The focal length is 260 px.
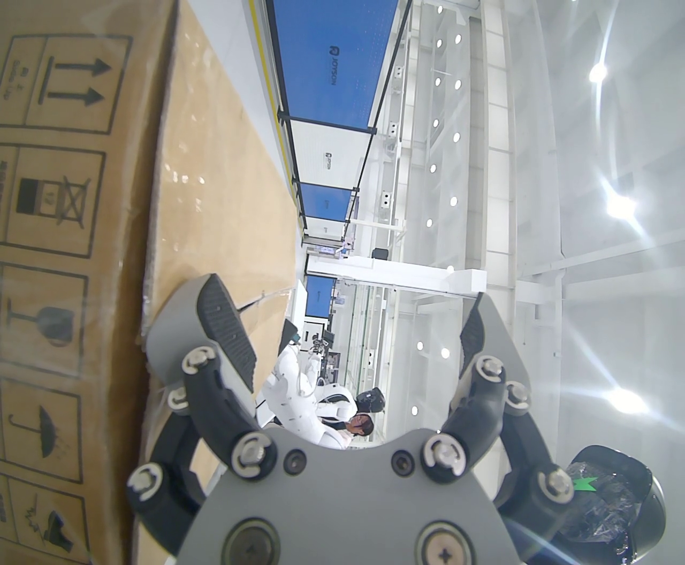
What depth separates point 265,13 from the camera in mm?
1918

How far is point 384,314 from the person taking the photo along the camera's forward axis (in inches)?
276.56

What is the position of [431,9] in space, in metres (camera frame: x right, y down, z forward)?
(2.098, -7.092, 6.092)

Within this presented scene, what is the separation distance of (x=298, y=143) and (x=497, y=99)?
4.460 m

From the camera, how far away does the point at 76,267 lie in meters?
0.074

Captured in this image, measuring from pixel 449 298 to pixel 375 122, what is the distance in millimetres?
4386

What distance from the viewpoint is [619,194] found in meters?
3.150

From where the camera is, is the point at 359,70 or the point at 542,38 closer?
the point at 359,70

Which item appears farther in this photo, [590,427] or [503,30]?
[503,30]

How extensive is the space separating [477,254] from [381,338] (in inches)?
124.98

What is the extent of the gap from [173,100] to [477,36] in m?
8.022

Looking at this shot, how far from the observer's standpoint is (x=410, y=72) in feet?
21.464

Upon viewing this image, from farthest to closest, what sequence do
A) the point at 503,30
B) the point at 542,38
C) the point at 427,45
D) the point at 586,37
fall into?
the point at 427,45 > the point at 503,30 > the point at 542,38 > the point at 586,37

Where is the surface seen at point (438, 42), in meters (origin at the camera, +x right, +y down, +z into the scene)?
(2.303, -6.292, 6.306)

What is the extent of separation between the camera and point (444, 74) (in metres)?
6.141

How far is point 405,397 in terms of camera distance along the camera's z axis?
651.8 centimetres

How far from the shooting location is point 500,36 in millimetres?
4859

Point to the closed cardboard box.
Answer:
(220,175)
